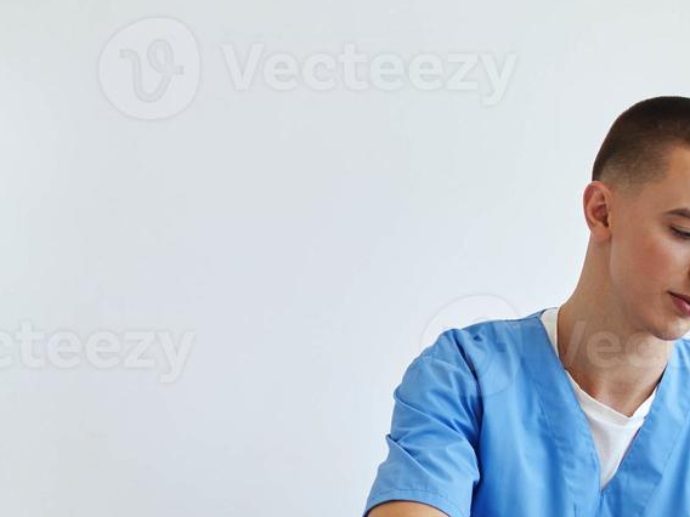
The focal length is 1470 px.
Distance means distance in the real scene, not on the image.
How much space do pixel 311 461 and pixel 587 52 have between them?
903 mm

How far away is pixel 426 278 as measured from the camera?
274cm

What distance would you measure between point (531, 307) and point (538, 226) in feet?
0.49

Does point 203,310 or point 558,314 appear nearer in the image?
point 558,314

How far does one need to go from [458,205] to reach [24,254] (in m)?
0.84

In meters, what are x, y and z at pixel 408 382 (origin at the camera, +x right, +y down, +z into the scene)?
(0.08, 0.16, 1.85)

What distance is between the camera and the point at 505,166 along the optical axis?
2.76m

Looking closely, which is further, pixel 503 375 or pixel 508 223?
pixel 508 223

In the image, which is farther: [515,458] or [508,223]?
[508,223]

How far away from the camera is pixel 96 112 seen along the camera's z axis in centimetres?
286

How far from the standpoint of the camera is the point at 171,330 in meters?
2.79

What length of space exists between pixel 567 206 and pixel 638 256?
2.72 feet

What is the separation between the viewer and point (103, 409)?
279cm

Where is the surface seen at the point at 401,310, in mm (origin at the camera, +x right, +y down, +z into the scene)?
(103, 96, 2740)

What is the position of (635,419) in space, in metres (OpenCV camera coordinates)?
(0.36, 0.20, 1.83)

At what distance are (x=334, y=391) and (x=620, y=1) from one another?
34.7 inches

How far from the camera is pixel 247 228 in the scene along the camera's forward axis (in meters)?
2.80

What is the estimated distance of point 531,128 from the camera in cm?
276

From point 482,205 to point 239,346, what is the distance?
0.52 metres

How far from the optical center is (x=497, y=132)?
2766 millimetres

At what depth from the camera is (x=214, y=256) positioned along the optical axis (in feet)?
9.18
